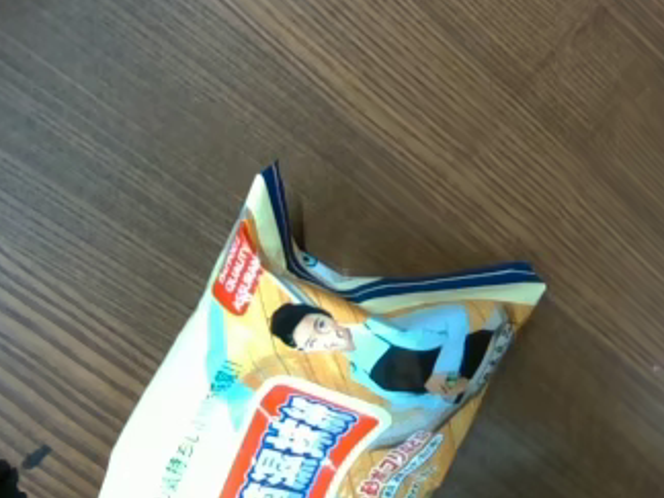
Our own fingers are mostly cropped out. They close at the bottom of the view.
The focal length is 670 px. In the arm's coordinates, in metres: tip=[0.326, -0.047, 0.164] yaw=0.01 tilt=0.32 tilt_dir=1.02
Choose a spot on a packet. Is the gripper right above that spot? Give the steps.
Packet: pixel (298, 427)
Where the gripper would land: (290, 298)
Error right in the image ≈ 0.004 m
Error up in the image ≈ -0.056 m
Image right, in the arm's axes = (cos(yaw), sin(yaw)) = (cos(0.01), sin(0.01)) = (1.000, 0.010)
Image up, in the arm's axes = (-sin(yaw), cos(yaw)) = (-0.010, 1.000)
Move = error right * image right + error up * image up = 0.004 * (1.000, 0.010) + (-0.056) * (-0.010, 1.000) = (0.005, -0.056) m
New position = tip + move = (0.326, -0.047) + (0.005, -0.056) = (0.331, -0.103) m
Distance to move = sqrt(0.005^2 + (-0.056)^2) = 0.056 m
Lined up (within 0.02 m)? 0.056 >= 0.02, so no
